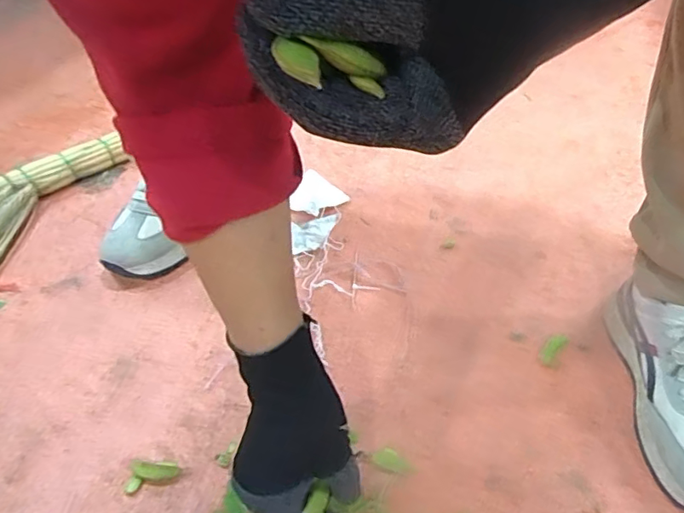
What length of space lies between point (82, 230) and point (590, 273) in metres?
0.684

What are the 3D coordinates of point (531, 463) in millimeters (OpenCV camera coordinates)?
(170, 184, 447)

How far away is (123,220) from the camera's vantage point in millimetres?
688

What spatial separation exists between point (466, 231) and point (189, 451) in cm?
40.1

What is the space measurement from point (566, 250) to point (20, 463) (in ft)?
2.001

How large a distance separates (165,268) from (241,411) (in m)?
0.237

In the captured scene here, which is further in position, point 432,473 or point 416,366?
point 416,366

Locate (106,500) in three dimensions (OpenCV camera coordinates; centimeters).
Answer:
(-18.7, 20.0, 48.3)

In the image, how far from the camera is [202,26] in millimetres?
243

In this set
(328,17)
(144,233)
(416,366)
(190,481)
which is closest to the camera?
(328,17)

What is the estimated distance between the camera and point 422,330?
1.847 feet

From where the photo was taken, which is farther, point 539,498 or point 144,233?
point 144,233

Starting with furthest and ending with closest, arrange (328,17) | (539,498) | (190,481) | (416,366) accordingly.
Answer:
(416,366) > (190,481) > (539,498) > (328,17)

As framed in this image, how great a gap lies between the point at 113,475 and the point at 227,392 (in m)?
0.108

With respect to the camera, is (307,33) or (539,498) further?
(539,498)

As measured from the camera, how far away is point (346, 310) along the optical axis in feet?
1.984

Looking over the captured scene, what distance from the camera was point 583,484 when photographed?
425mm

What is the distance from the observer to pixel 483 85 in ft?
0.577

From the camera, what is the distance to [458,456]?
1.513 feet

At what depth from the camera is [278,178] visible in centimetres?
31.3

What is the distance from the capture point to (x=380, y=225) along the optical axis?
0.719m

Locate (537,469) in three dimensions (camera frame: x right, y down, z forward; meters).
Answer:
(0.174, 0.188, 0.443)

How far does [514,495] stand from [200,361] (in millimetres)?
334
